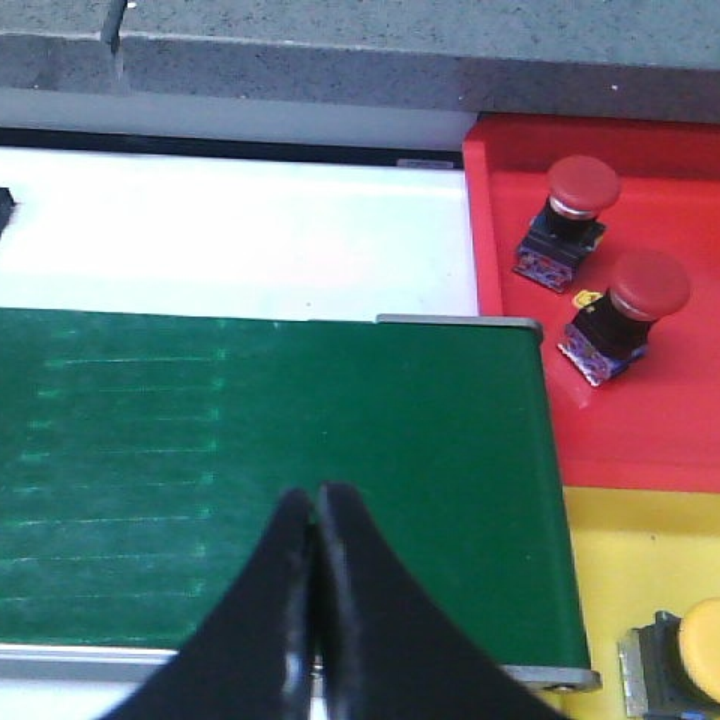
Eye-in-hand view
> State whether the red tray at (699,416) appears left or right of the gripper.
Right, judging by the image.
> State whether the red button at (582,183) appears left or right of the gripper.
Right, judging by the image.
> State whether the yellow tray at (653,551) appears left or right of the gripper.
Right, judging by the image.
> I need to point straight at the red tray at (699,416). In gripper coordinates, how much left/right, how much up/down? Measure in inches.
Shift 8.0 inches right and 4.2 inches down.
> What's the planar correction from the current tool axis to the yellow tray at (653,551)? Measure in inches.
It's 6.4 inches right and 5.9 inches down.
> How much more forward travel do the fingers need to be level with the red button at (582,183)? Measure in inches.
Close to 11.5 inches.
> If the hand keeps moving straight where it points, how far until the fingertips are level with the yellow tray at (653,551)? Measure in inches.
8.1 inches more.
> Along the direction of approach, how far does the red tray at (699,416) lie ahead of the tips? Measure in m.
About 0.263 meters along the axis.
